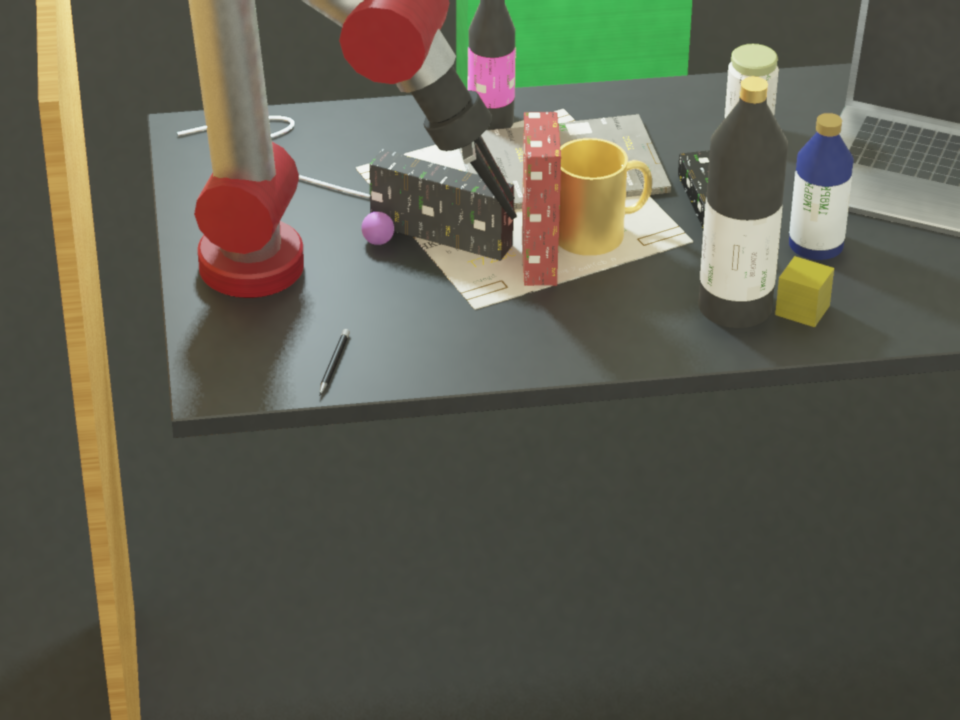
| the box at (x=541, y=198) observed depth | 3.04 m |
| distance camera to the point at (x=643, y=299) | 3.10 m |
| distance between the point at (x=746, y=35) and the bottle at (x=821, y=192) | 2.22 m |
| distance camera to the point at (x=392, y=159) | 3.16 m |
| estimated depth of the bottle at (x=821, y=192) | 3.10 m |
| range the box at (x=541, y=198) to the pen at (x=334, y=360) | 0.31 m |
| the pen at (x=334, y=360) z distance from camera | 2.99 m |
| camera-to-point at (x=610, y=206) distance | 3.13 m |
